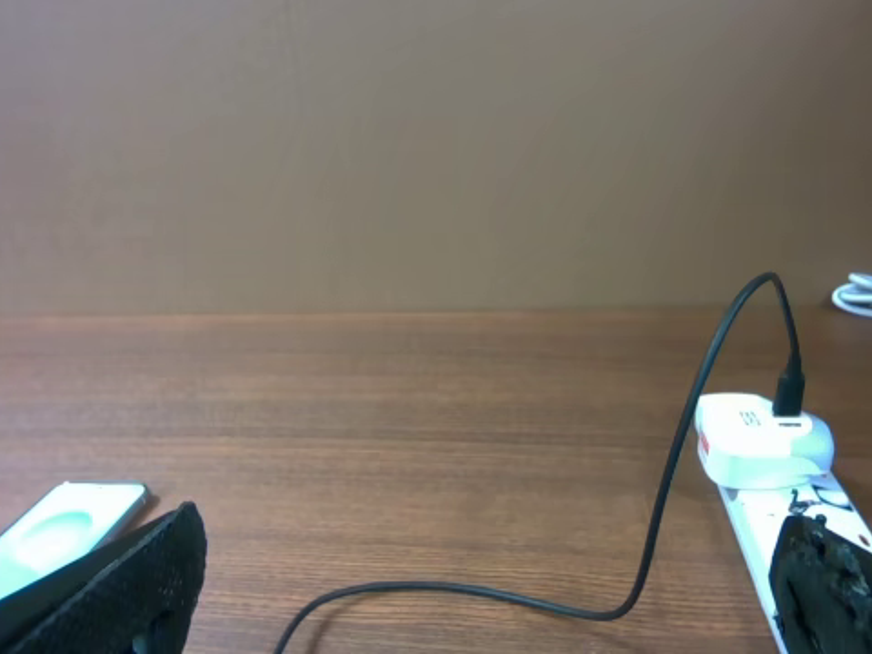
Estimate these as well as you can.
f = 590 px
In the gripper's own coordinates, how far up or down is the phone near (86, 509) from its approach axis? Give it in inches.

7.4 down

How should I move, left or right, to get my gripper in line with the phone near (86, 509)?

left

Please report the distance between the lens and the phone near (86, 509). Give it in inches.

14.5

